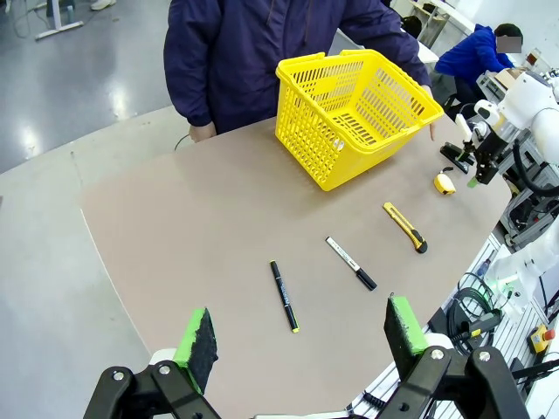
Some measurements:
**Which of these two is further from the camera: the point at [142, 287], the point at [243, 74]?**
The point at [243, 74]

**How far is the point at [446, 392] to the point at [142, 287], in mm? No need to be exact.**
~488 millimeters

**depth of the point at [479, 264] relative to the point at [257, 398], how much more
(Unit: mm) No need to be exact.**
~464 millimeters

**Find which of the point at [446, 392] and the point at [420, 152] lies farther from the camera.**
The point at [420, 152]

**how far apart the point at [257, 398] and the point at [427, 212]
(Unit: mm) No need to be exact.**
~589 millimeters

